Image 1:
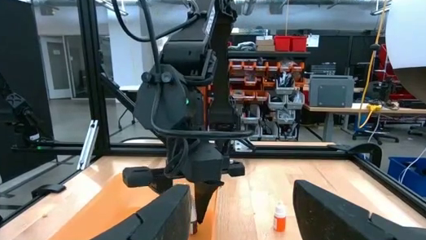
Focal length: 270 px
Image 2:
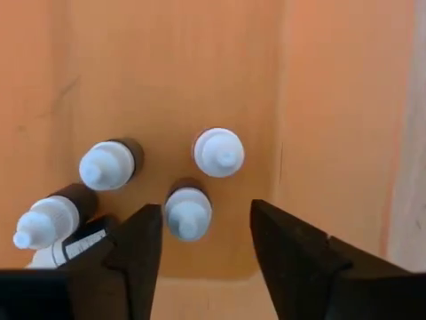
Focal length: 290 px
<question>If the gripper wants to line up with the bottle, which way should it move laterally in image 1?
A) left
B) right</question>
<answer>B) right</answer>
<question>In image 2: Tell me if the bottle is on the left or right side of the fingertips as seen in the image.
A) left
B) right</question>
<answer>A) left</answer>
